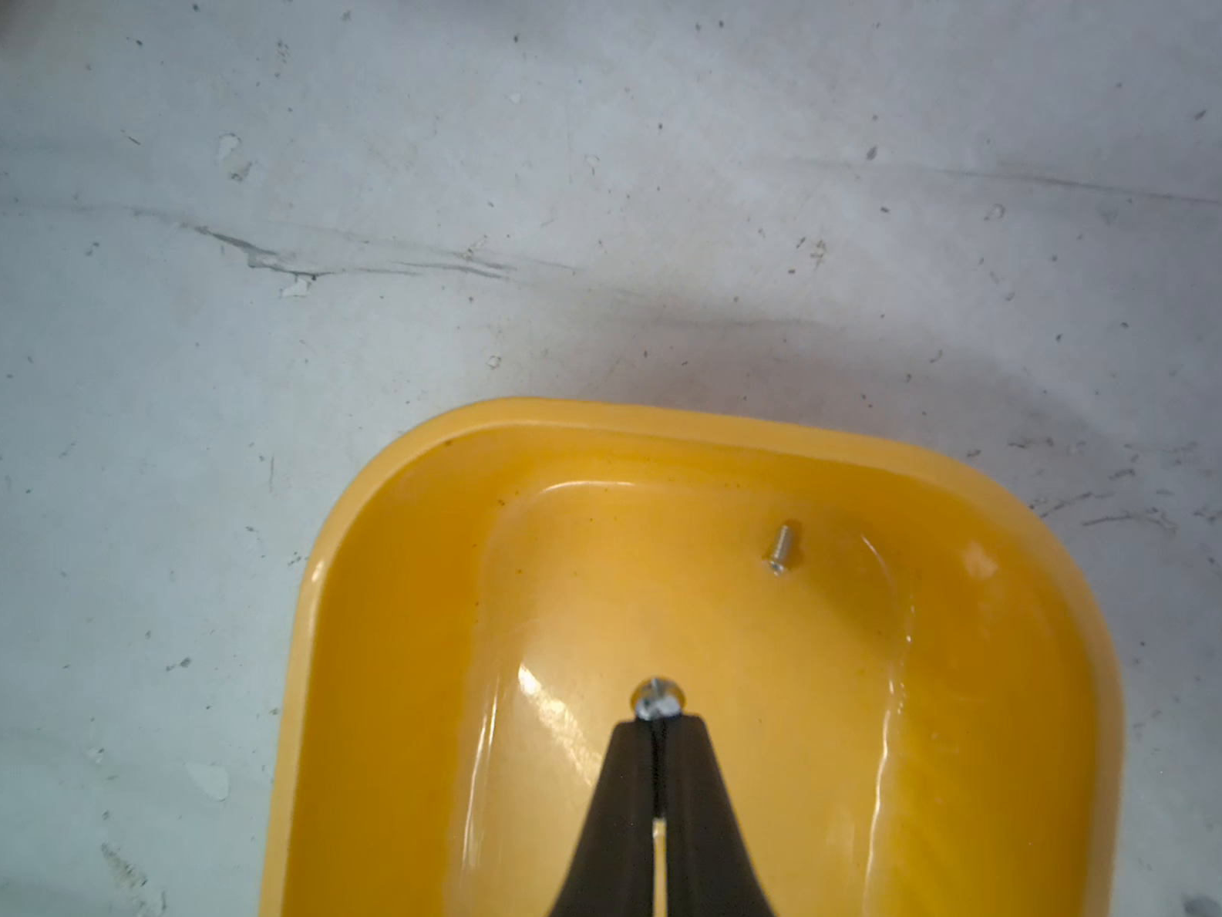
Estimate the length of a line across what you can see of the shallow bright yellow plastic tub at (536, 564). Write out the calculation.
Physical size ≈ 16.1 cm
Opposite edges: (290, 662), (1115, 662)
Apparent size = 1115 - 290 = 825 px
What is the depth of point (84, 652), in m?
0.186
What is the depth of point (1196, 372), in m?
0.155
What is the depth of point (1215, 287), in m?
0.155
